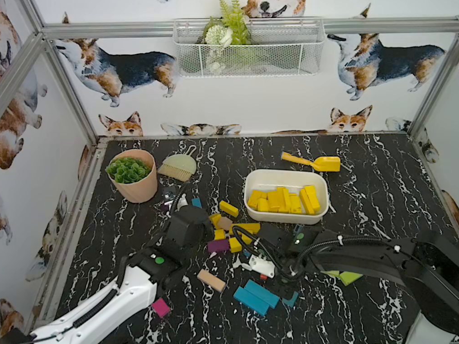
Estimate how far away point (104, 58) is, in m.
1.03
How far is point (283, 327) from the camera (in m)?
0.82
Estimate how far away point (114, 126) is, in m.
1.24
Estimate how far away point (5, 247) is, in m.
0.79
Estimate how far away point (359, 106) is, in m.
1.20
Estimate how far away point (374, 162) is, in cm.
116.9
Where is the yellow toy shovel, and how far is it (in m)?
(322, 163), 1.152 m
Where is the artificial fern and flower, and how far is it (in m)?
(231, 28), 0.835 m
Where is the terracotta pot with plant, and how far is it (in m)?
(134, 172), 0.975 m
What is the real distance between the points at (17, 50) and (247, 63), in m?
0.58
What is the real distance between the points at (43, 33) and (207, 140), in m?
0.59
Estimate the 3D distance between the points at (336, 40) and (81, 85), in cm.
81.3
